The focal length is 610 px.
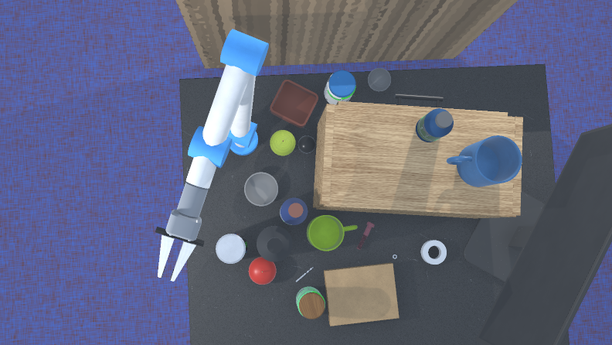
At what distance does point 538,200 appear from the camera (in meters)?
1.512

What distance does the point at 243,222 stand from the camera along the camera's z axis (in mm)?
1477

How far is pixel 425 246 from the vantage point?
147.8cm

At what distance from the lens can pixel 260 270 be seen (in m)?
1.410

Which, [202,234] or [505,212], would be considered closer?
[505,212]

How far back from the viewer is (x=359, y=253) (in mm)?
1486

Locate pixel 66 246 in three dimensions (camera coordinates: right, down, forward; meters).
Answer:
(-0.852, 0.263, 2.186)

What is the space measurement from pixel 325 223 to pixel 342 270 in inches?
4.69

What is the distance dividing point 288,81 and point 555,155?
1300 millimetres

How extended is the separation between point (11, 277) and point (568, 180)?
184.5cm

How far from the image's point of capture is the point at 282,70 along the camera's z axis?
2285 mm

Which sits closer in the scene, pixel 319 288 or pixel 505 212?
pixel 505 212

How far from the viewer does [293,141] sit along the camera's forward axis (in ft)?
4.770

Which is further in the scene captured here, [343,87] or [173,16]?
[173,16]

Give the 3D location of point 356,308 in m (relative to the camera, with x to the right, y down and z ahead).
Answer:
(0.119, 0.320, 1.443)

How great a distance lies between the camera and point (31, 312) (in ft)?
7.084

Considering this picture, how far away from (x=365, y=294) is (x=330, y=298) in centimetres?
8.3
